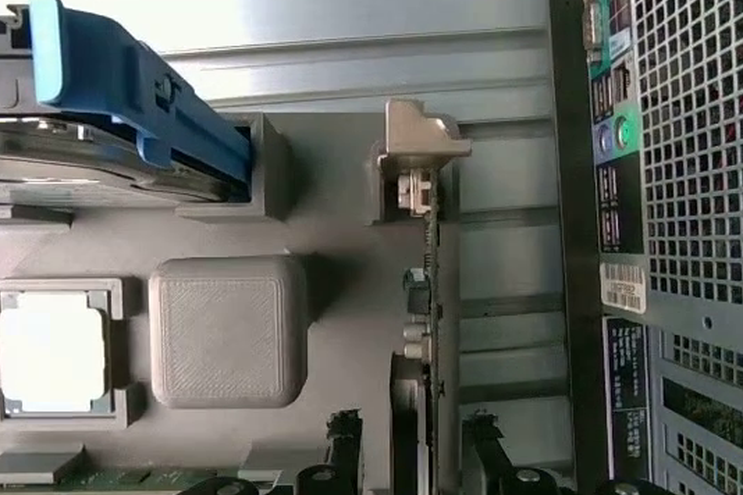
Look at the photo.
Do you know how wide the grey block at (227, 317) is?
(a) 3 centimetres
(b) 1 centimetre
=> a
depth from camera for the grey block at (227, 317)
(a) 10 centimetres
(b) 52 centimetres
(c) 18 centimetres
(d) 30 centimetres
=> a
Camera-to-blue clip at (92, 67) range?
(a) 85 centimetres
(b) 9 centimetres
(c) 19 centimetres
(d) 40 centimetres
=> b
